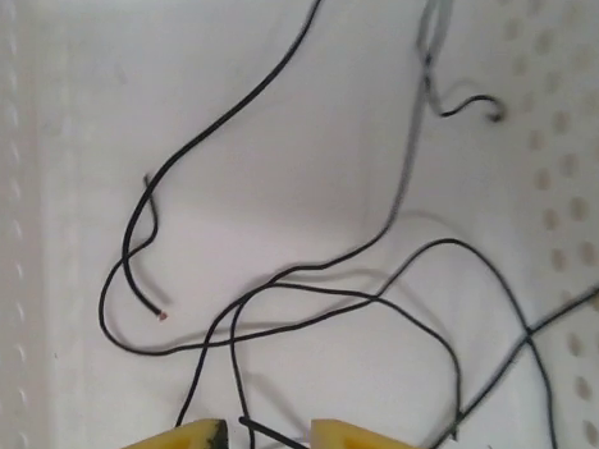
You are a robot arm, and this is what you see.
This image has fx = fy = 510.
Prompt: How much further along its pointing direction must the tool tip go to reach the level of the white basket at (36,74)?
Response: approx. 6 in

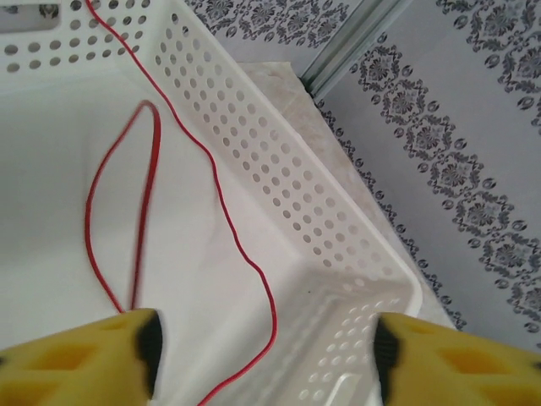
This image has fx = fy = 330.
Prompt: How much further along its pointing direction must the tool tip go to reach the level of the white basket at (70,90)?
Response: approx. 8 in

